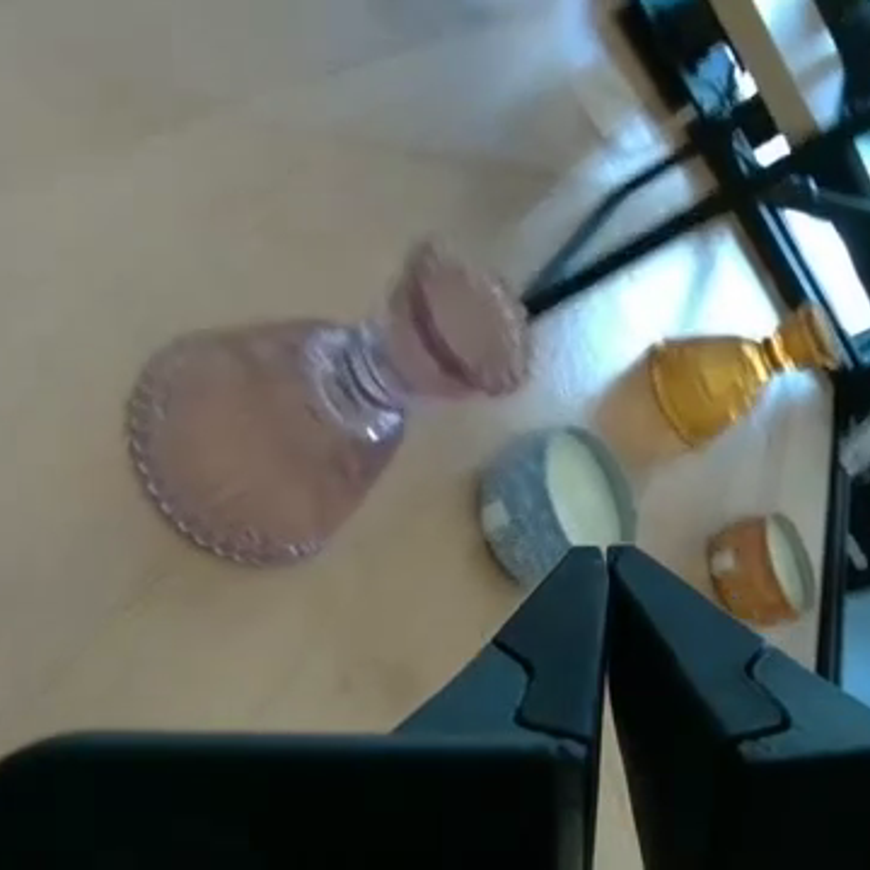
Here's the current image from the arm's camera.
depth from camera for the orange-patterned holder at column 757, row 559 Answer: 0.401 m
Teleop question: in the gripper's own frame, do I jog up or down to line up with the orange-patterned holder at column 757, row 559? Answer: down
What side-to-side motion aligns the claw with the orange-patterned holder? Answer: right by 0.107 m
